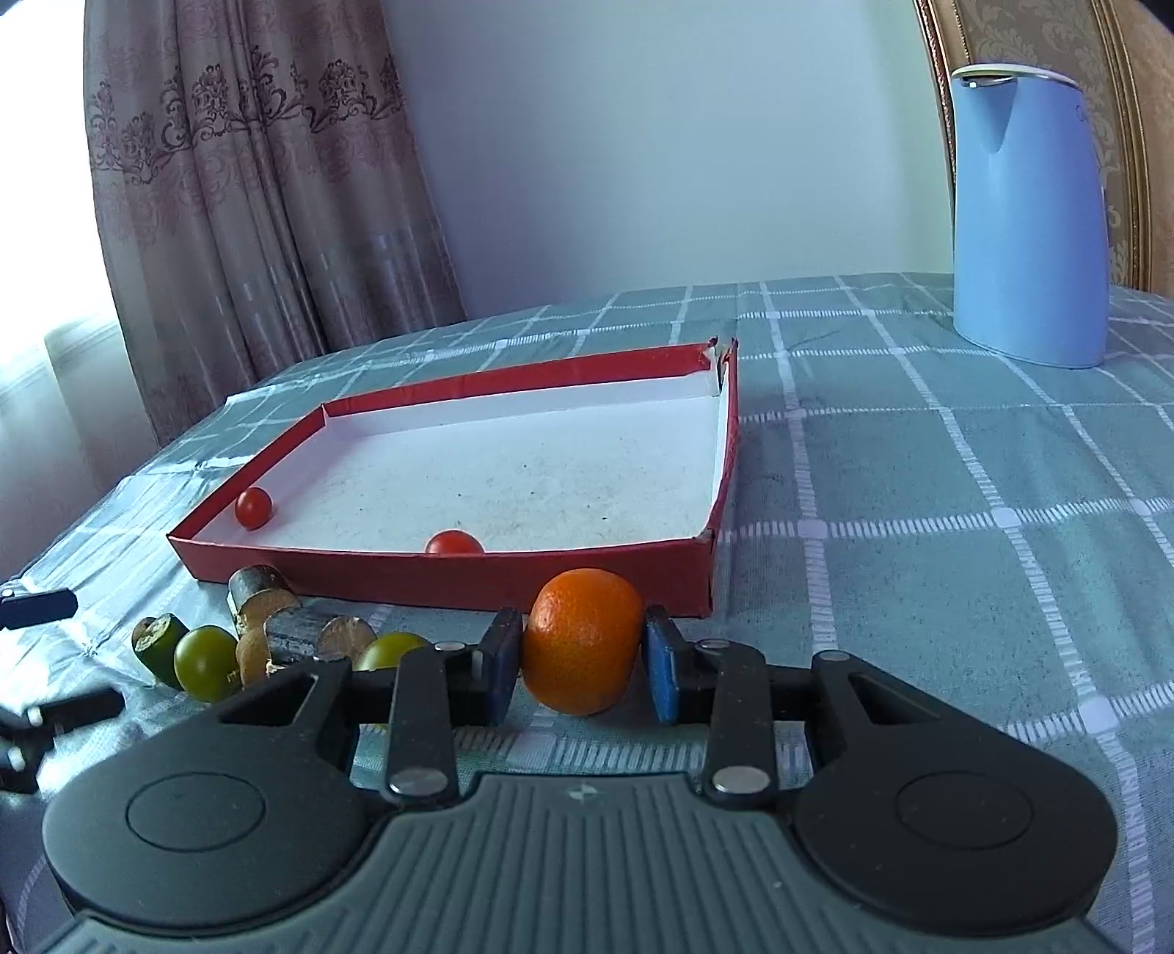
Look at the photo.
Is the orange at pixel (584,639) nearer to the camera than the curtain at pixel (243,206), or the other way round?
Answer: the orange
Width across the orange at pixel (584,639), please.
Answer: 2.8 centimetres
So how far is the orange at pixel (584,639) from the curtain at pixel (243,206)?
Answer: 114.7 centimetres
